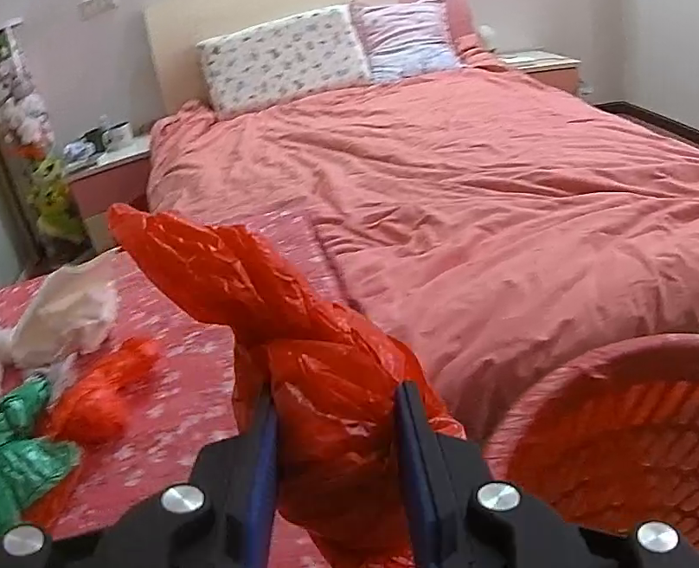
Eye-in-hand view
What's the range from the camera to the cream scrap seen at (67,311) in millimetres? A rough figure will do.
Answer: 380 millimeters
Which object has the greater depth, the salmon quilt seen at (516,196) or the orange-red bag seen at (102,396)?
Answer: the salmon quilt
The green bag seen at (15,456) is how far from the camera in millimetres? A rough figure will do.
Answer: 266 millimeters
the depth at the nightstand seen at (105,179) in millimetres? A rough figure will do.
Answer: 1997 millimeters
Calculate the distance from the orange-red bag seen at (102,396) to the nightstand seen at (105,179). In millimetres, please. A rough figure will do.
Answer: 1955 millimeters
What's the length of the vector from the cream scrap seen at (67,311) to the green bag seen at (15,456) in millimetres? A rough figure will do.
Answer: 142 millimeters
What's the 3D distance the point at (8,154) to the point at (572,229) in millimetres? A rough figure will do.
Answer: 2377 millimeters
